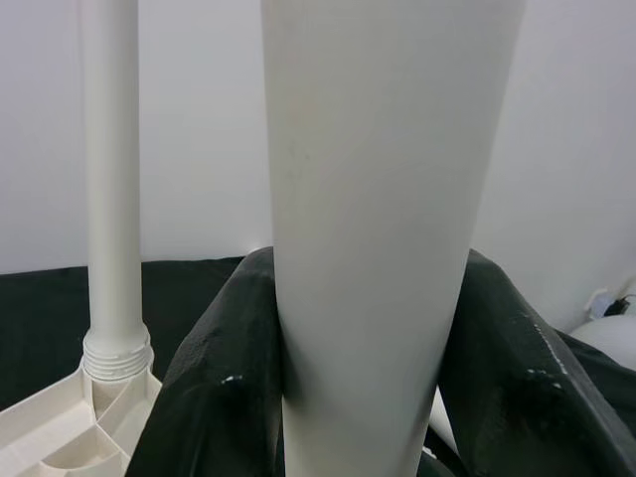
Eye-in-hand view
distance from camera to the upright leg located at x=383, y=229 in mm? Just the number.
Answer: 57
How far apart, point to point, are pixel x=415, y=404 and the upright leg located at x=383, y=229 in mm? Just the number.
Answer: 36
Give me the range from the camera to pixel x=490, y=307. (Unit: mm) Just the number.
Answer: 63
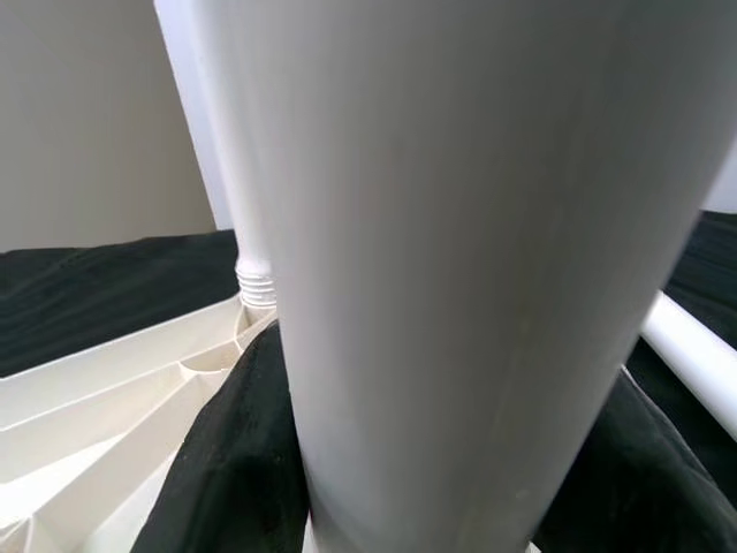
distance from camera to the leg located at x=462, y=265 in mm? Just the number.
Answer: 51
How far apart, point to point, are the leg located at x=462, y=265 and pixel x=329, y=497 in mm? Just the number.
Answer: 37
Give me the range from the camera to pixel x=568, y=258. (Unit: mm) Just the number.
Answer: 50
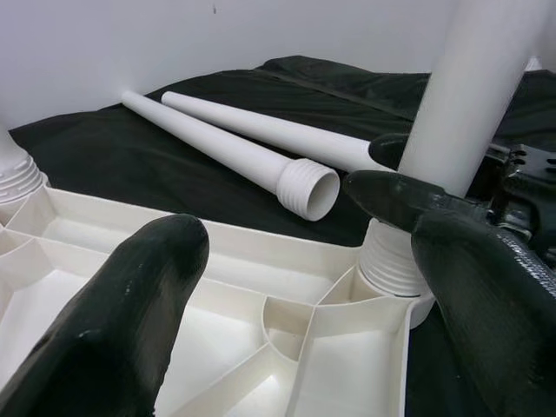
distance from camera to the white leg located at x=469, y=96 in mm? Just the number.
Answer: 154
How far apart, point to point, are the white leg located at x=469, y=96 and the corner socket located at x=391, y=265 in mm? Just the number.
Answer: 103
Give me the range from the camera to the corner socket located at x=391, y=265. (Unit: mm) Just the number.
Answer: 212
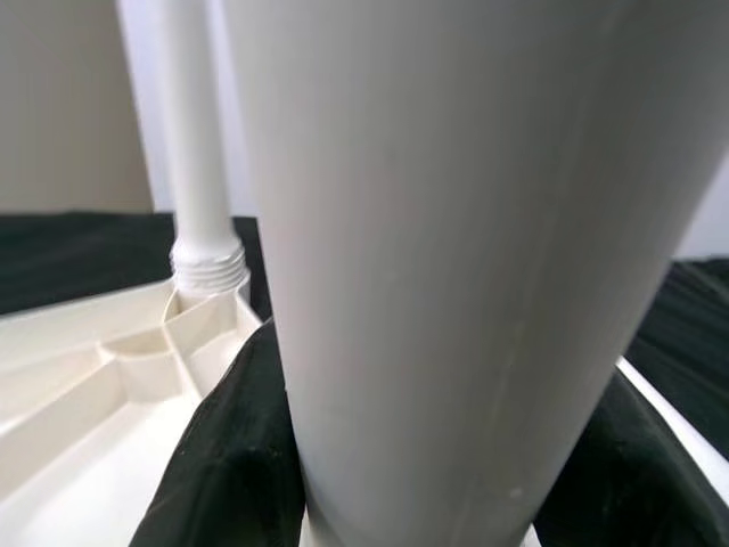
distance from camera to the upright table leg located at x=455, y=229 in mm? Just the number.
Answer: 46
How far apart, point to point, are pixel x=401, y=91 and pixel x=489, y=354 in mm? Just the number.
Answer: 31
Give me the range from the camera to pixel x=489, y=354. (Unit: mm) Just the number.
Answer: 54
